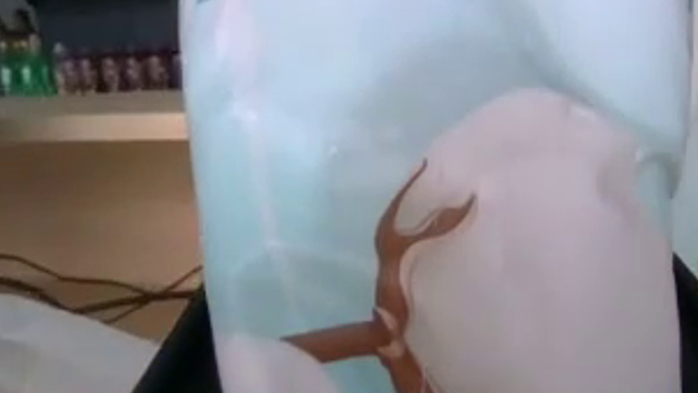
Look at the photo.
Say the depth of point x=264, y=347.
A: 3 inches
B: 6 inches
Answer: A: 3 inches
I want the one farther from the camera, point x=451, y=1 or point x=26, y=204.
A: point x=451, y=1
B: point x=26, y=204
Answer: B: point x=26, y=204
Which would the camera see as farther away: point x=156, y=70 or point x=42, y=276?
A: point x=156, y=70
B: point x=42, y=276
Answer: A: point x=156, y=70
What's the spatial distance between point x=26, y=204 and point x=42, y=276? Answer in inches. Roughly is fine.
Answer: 3 inches
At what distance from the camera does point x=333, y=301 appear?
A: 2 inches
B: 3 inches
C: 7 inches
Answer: B: 3 inches
